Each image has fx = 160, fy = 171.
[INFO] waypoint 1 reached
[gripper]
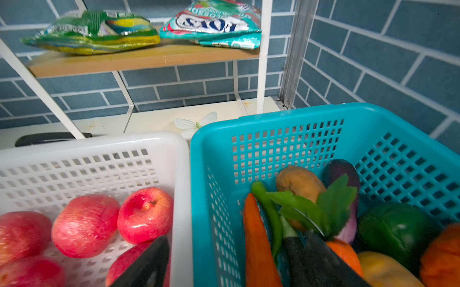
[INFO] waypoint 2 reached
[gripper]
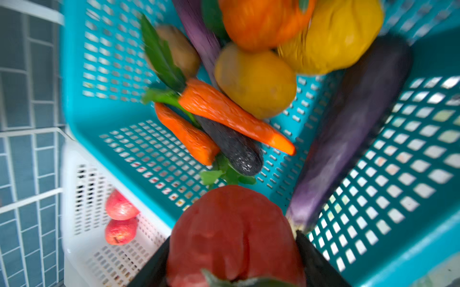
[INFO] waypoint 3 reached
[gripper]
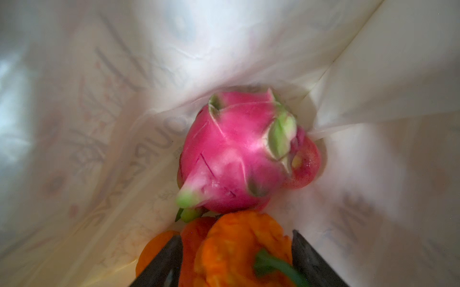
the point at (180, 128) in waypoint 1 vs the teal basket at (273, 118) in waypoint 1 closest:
The teal basket at (273, 118) in waypoint 1.
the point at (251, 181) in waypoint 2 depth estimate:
8.8 inches.
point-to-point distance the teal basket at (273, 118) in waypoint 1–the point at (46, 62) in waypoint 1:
11.0 inches.
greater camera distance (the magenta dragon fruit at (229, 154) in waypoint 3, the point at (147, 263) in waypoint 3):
The point at (147, 263) in waypoint 3.
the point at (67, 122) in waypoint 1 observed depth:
8.9 inches.
